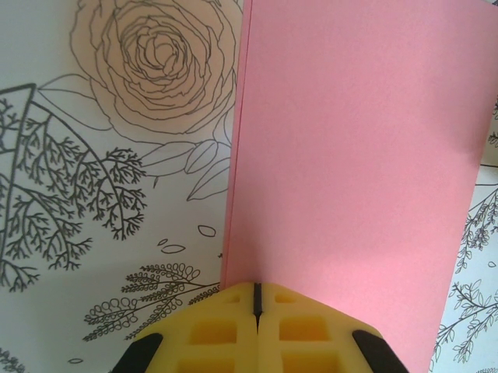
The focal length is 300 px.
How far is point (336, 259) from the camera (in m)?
0.101
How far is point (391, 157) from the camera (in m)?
0.099
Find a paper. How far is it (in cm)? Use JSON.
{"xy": [118, 88], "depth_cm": 7.0}
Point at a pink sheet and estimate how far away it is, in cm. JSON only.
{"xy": [367, 96], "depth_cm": 9.1}
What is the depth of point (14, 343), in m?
0.075
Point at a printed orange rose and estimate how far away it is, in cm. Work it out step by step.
Location: (158, 58)
Opposite edges: (85, 71), (236, 71)
Apparent span = 236 − 85 = 151 px
Real span ≈ 3.5 cm
Depth = focal length × real span / apparent span = 300 × 3.5 / 151 = 7.0 cm
